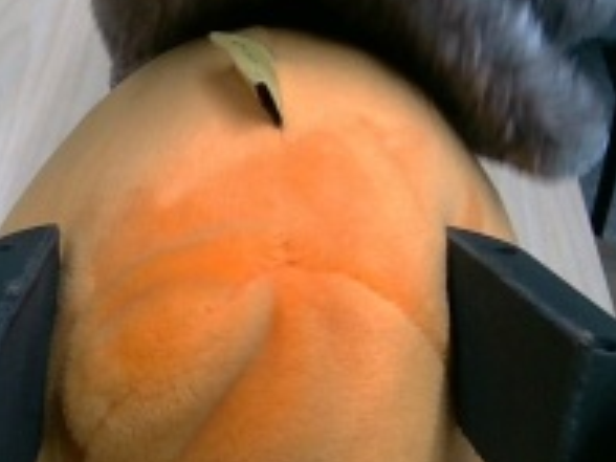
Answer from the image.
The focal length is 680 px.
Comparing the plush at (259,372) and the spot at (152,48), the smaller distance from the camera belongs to the plush at (259,372).
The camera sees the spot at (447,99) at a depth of 109 millimeters.
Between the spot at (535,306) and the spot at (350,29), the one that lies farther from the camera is the spot at (350,29).
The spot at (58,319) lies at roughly 85 millimeters from the camera.
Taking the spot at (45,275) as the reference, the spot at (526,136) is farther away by 31 millimeters.
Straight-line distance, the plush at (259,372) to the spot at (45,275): 30 millimeters.
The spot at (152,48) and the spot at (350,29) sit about 38 millimeters from each other.
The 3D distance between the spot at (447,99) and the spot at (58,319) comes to 66 millimeters.
